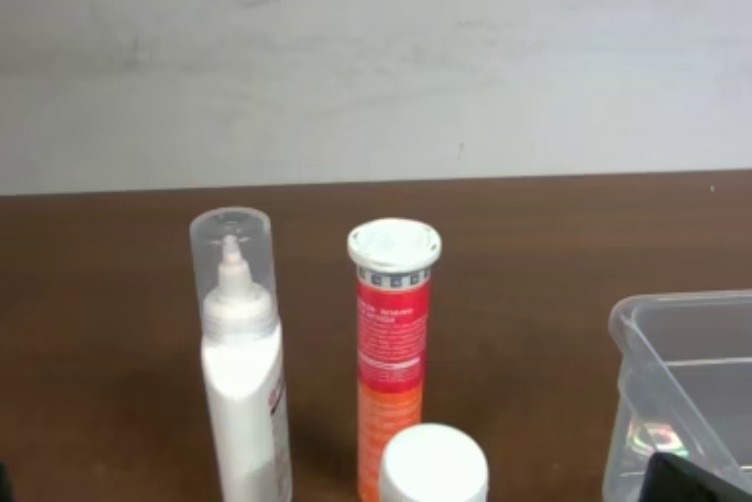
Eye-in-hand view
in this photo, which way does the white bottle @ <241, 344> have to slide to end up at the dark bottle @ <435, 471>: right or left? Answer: right
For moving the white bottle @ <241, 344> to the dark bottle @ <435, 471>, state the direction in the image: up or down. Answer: down
